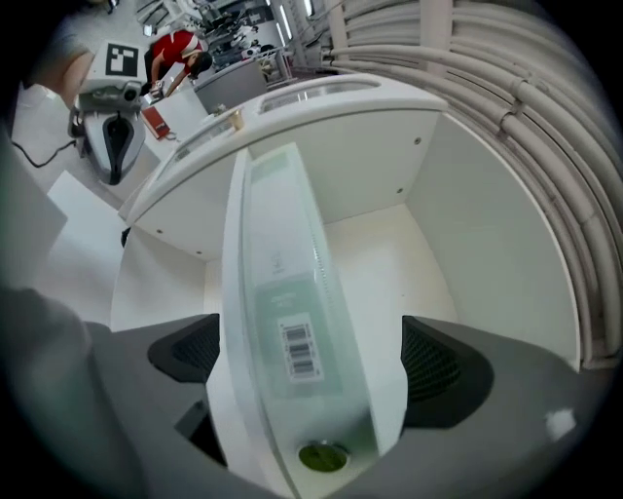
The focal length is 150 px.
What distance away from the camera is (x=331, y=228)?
350 millimetres

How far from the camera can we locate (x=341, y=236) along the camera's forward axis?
34.0 centimetres

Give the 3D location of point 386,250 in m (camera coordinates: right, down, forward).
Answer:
(0.171, 0.009, 0.308)

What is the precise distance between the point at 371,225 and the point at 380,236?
0.110ft

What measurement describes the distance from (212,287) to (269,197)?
1.219 ft

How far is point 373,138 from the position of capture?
0.178 meters

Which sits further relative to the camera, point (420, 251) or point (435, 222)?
point (420, 251)

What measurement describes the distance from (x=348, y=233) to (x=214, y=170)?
0.961ft

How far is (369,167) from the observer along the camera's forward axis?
22.6 cm

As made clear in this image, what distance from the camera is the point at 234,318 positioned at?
0.283 feet

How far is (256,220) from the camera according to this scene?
0.423ft

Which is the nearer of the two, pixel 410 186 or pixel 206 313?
pixel 410 186

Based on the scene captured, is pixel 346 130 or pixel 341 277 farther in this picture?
pixel 341 277

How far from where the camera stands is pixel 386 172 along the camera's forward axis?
0.240 metres

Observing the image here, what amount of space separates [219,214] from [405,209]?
42.7 centimetres

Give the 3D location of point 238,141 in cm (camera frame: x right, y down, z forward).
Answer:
(-9.4, -13.6, 15.5)

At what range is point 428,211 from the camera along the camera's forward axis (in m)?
0.260

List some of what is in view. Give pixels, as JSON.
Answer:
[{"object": "box", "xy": [288, 293]}]
